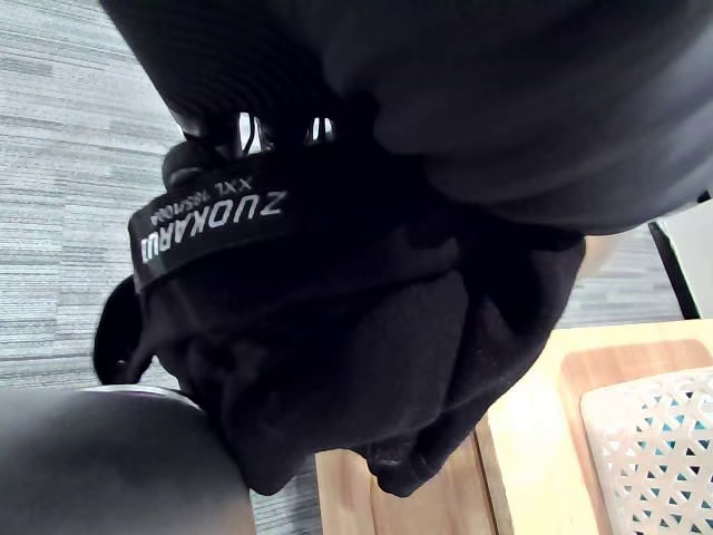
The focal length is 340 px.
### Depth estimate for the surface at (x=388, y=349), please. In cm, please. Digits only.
7.0

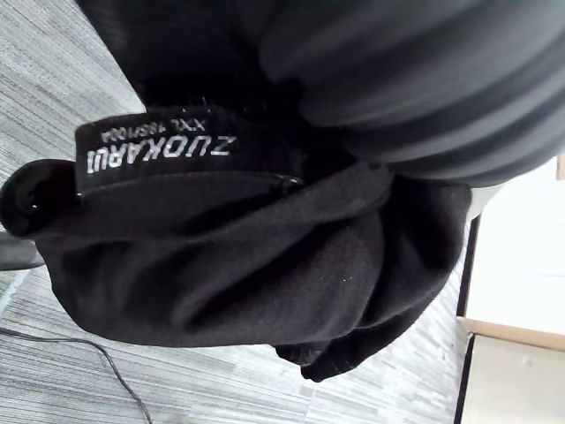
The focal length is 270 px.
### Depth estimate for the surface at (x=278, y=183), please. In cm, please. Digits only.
7.2

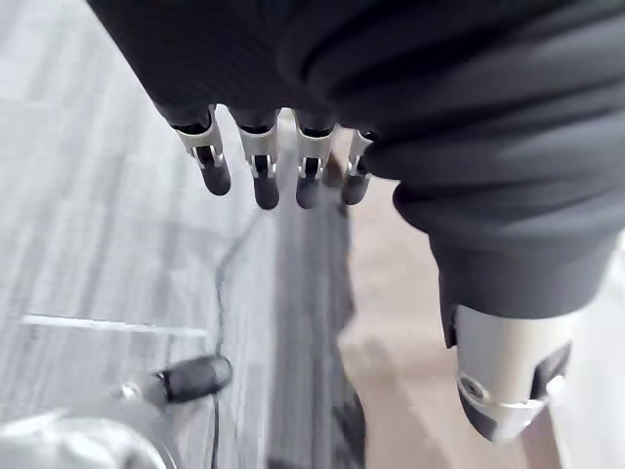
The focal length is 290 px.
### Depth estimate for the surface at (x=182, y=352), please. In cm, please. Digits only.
54.8

